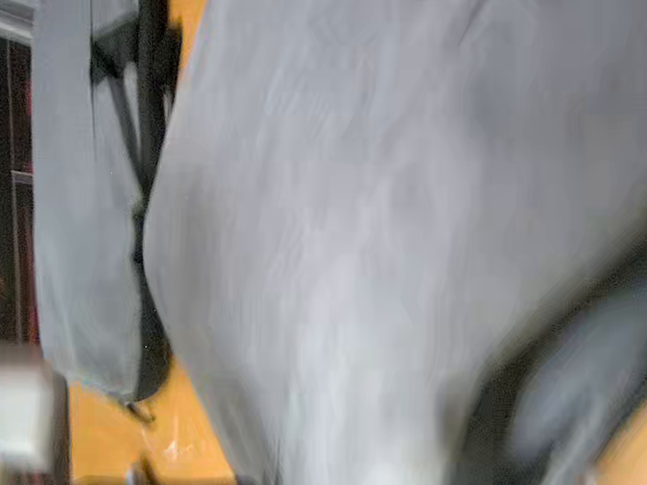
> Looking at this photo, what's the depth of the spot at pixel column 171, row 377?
Maybe 15.9 inches.
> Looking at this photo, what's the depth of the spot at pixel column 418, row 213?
Maybe 6.4 inches.
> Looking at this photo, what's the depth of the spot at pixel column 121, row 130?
Maybe 16.4 inches.
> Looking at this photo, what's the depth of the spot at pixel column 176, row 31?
Maybe 15.8 inches.
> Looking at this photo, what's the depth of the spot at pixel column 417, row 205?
Maybe 6.5 inches.
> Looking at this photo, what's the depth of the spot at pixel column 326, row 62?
Maybe 8.6 inches.
